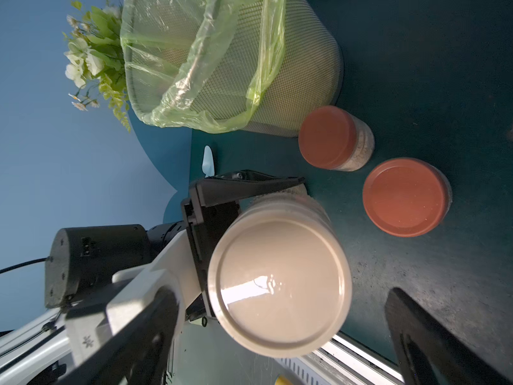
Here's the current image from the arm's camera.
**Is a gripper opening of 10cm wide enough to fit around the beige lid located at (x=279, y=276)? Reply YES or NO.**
YES

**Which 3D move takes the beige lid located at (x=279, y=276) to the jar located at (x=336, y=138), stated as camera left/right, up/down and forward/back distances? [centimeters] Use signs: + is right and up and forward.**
+8.0, +9.9, +17.6

